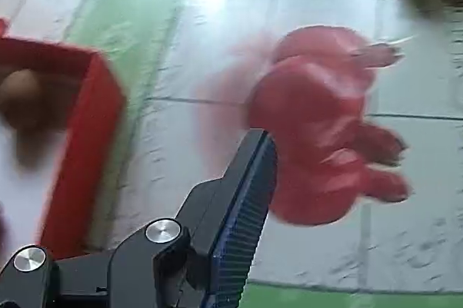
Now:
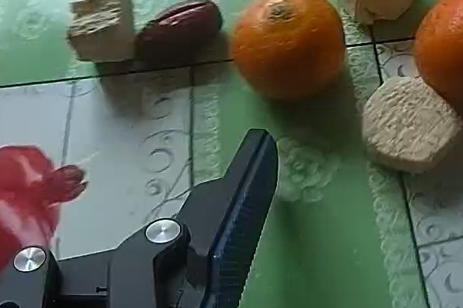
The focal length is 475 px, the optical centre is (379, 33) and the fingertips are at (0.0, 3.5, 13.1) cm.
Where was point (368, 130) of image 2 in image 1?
out of view
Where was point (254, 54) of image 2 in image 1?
out of view
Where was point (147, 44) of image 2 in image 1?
out of view
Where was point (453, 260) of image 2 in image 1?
out of view
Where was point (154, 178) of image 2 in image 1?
[456, 58]
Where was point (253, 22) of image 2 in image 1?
out of view
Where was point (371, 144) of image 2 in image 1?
out of view
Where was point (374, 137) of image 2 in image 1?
out of view
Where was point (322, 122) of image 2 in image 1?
out of view
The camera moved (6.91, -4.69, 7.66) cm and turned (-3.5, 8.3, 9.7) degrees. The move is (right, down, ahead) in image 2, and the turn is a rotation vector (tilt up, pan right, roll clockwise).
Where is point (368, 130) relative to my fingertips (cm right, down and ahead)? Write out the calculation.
Match in image 1: out of view, so can't triangulate
Depth by eye ≈ 12.3 cm
Right of the camera = (x − centre x) × depth / focal length = (368 − 379) × 12.3 / 475 = -0.3 cm
Down from the camera = (y − centre y) × depth / focal length = (130 − 33) × 12.3 / 475 = 2.5 cm
From the fingertips = (right, down, depth) − fingertips = (-0.3, 2.5, 12.3) − (0.0, 3.5, 13.1) = (-0.3, -1.0, -0.8) cm
Between the fingers? maybe
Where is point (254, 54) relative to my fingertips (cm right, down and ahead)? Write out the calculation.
Match in image 1: out of view, so can't triangulate
Depth by eye ≈ 12.4 cm
Right of the camera = (x − centre x) × depth / focal length = (254 − 379) × 12.4 / 475 = -3.3 cm
Down from the camera = (y − centre y) × depth / focal length = (54 − 33) × 12.4 / 475 = 0.5 cm
From the fingertips = (right, down, depth) − fingertips = (-3.3, 0.5, 12.4) − (0.0, 3.5, 13.1) = (-3.3, -3.0, -0.7) cm
Between the fingers? no
